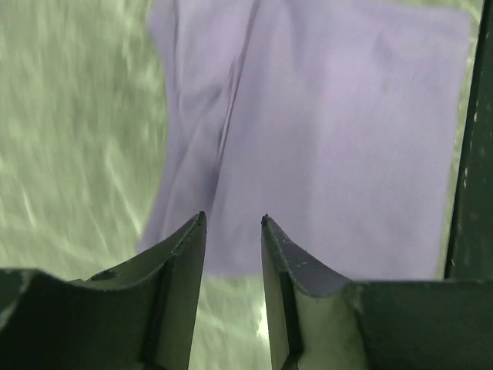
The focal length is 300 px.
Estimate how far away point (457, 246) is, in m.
0.277
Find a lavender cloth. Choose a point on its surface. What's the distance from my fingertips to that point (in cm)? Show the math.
Where the fingertips would meet: pixel (233, 222), depth ≈ 14.9 cm
Lavender cloth: pixel (312, 107), depth ≈ 26.2 cm
Forward = object depth − fingertip depth = 26.2 − 14.9 = 11.3 cm
Right of the fingertips ≈ 6.4 cm
Down from the fingertips ≈ -8.7 cm
Total distance = √(forward² + right² + down²) = √(11.3² + 6.4² + (-8.7)²) = 15.6 cm
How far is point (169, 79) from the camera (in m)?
0.247
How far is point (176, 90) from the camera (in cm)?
24.8
